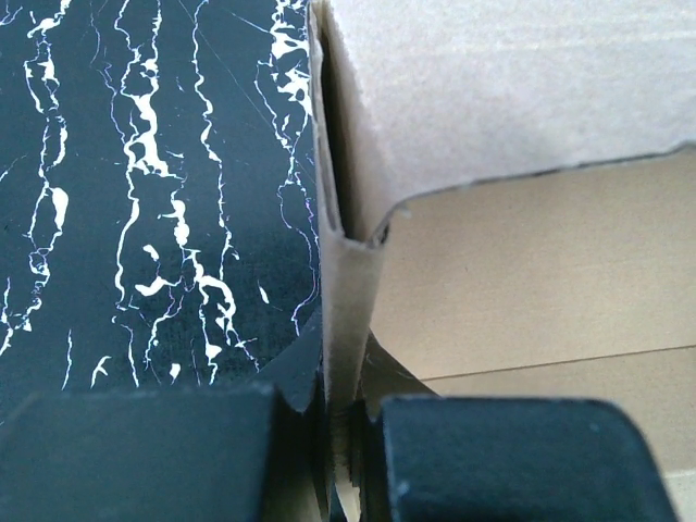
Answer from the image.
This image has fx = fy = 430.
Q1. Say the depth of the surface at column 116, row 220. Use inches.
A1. 9.6 inches.

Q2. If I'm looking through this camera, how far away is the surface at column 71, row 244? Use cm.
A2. 23.7 centimetres.

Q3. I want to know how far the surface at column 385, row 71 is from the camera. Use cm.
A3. 6.3 centimetres.

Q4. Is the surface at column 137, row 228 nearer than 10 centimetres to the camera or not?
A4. No.

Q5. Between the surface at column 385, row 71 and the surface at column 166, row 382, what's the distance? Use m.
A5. 0.202 metres.

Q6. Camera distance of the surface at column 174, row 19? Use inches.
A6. 11.4 inches.

